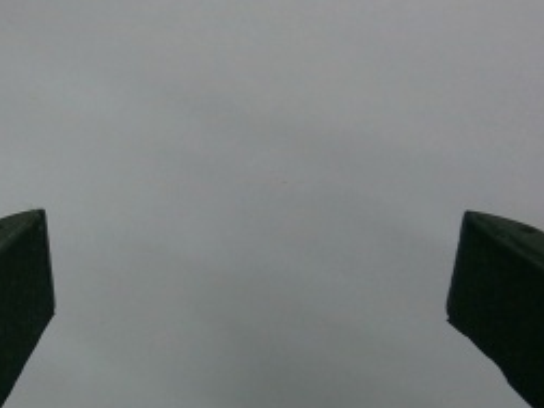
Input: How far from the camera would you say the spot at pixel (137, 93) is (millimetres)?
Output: 192 millimetres
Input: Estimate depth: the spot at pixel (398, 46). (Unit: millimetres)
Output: 232 millimetres
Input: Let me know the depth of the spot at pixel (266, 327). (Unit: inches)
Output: 5.9 inches
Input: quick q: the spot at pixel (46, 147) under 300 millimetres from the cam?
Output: Yep
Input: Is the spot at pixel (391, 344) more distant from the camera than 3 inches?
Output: Yep
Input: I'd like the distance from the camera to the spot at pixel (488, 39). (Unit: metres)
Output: 0.244 metres
